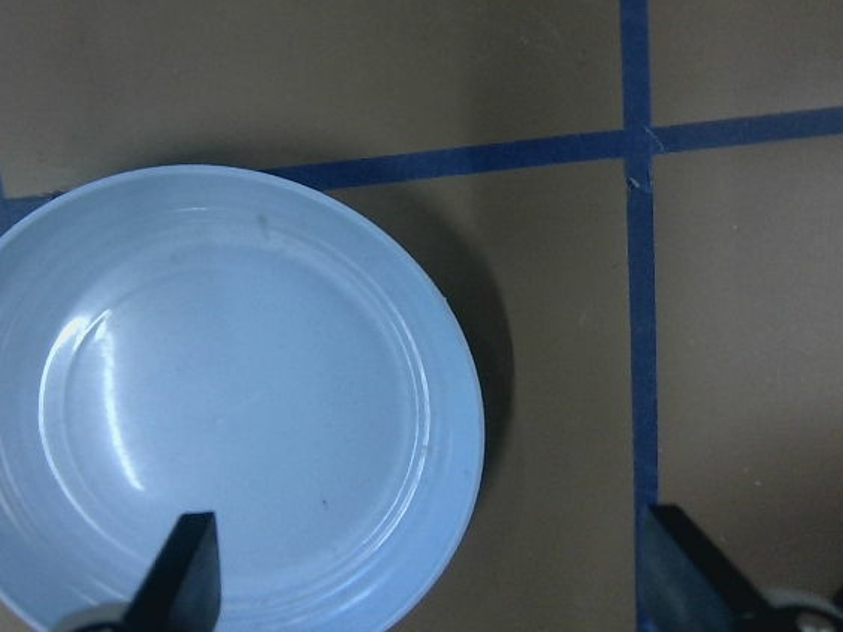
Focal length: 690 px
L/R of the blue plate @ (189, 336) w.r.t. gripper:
left
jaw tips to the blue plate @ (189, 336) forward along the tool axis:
10.5 centimetres
